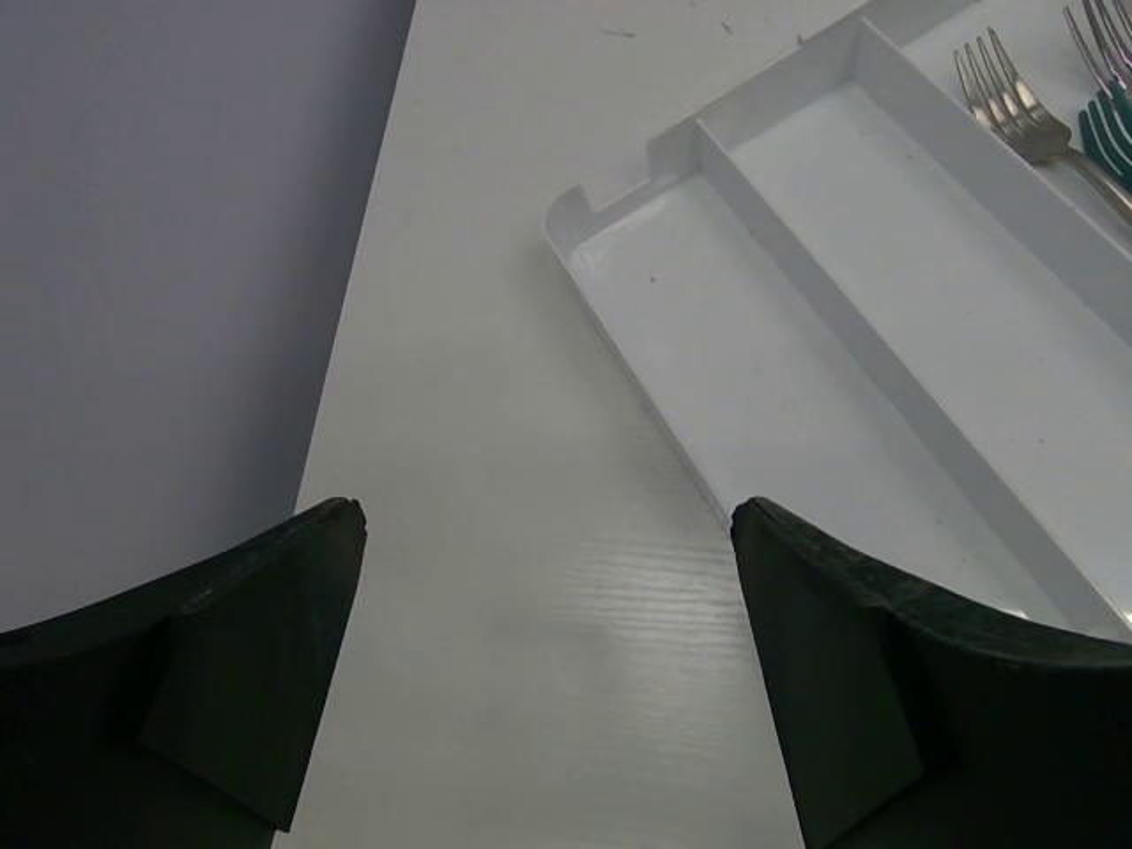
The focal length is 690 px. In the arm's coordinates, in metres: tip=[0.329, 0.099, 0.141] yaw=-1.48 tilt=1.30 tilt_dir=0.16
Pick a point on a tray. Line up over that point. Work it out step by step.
Tray: at (867, 313)
Spot straight below the gripper: (639, 601)
Error right in the picture ≈ 0.097 m
Error up in the picture ≈ 0.107 m
Picture right, in the arm's axes = (cos(yaw), sin(yaw)) = (cos(-1.48), sin(-1.48)) = (0.091, -0.996)
Picture up, in the arm's axes = (-sin(yaw), cos(yaw)) = (0.996, 0.091)
Move = error right · picture right + error up · picture up = 0.097 · (0.091, -0.996) + 0.107 · (0.996, 0.091) = (0.115, -0.087) m
New position = tip + move = (0.329, 0.099) + (0.115, -0.087) = (0.444, 0.012) m
Length of the move = √(0.115² + (-0.087)²) = 0.144 m
Already lined up (within 0.02 m)? 0.144 ≥ 0.02, so no
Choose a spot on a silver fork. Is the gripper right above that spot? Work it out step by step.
Silver fork: at (1003, 105)
Spot straight below the gripper: (639, 601)
Error right in the picture ≈ 0.164 m
Error up in the picture ≈ 0.192 m
Picture right, in the arm's axes = (cos(yaw), sin(yaw)) = (cos(-1.48), sin(-1.48)) = (0.091, -0.996)
Picture up, in the arm's axes = (-sin(yaw), cos(yaw)) = (0.996, 0.091)
Move = error right · picture right + error up · picture up = 0.164 · (0.091, -0.996) + 0.192 · (0.996, 0.091) = (0.206, -0.146) m
New position = tip + move = (0.329, 0.099) + (0.206, -0.146) = (0.535, -0.047) m
Length of the move = √(0.206² + (-0.146)²) = 0.252 m
Lined up (within 0.02 m)? 0.252 ≥ 0.02, so no
